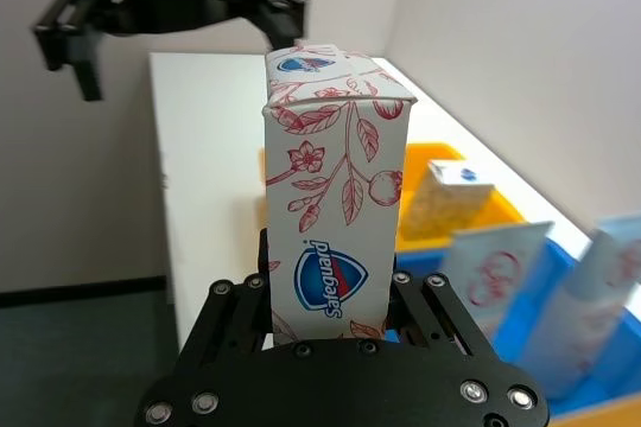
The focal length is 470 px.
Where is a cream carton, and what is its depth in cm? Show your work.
Location: (332, 204)
Edges: (265, 194), (400, 194)
Apparent size = 400 − 265 = 135 px
Actual size ≈ 3.8 cm
Distance = focal length × actual size ÷ apparent size = 470 × 3.8 ÷ 135 = 13.2 cm
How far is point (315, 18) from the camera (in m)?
0.923
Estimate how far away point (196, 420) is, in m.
0.101
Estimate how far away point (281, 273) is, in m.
0.138
